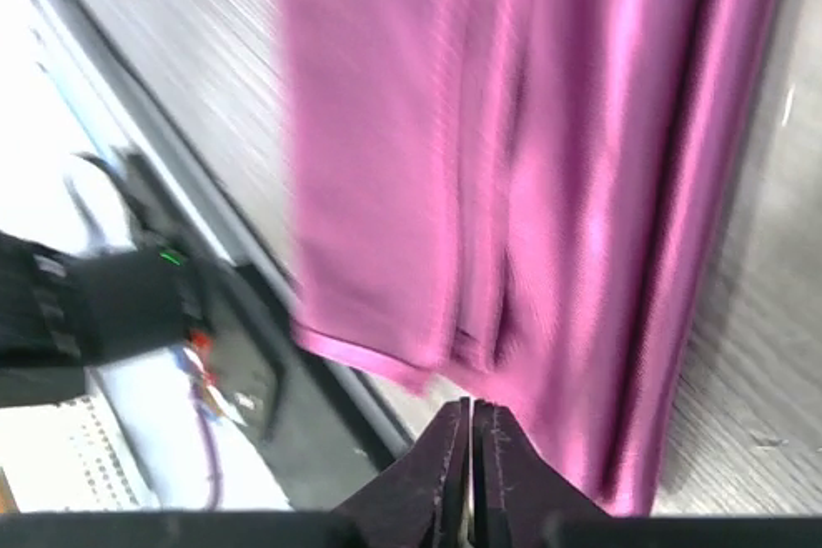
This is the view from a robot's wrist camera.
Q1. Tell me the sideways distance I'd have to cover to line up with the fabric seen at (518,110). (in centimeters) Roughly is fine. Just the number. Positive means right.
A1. +1

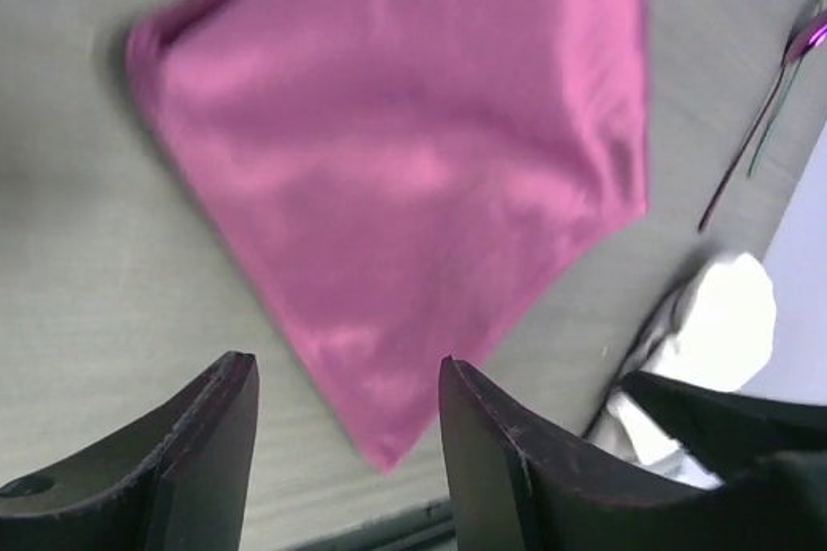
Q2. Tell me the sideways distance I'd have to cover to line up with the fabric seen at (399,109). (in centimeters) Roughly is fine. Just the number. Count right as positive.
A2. +2

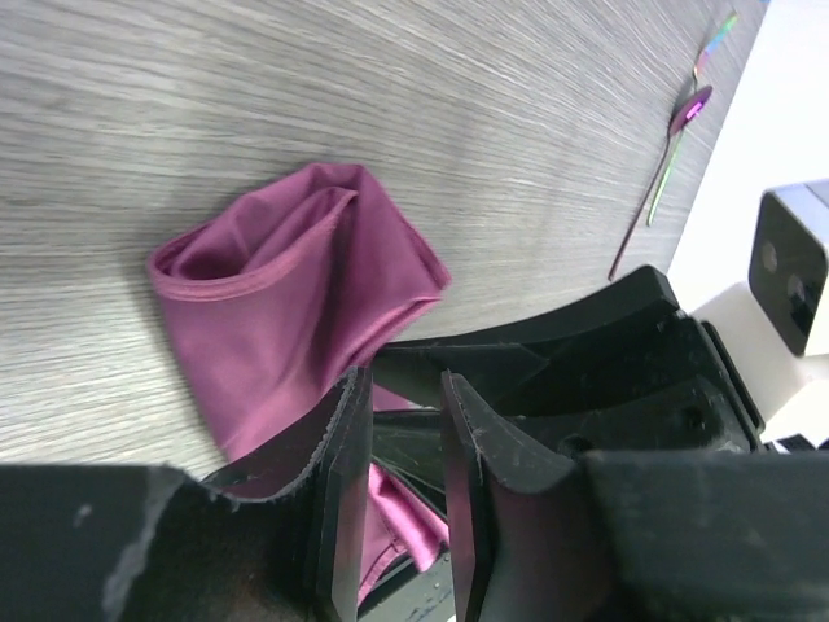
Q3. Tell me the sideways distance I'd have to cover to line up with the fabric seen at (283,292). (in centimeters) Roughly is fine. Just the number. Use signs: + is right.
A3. -4

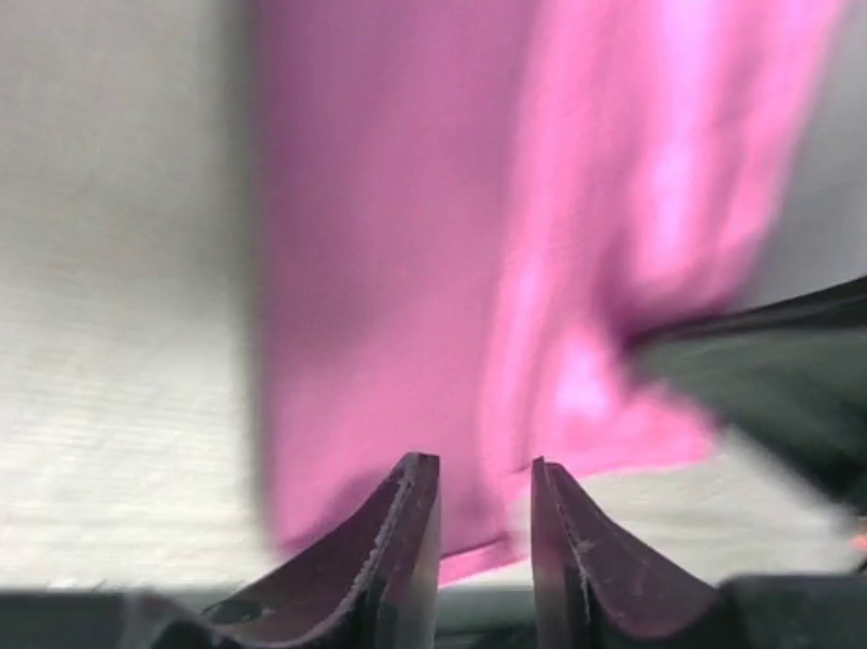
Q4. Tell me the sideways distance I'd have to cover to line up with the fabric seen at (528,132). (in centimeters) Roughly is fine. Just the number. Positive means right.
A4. +1

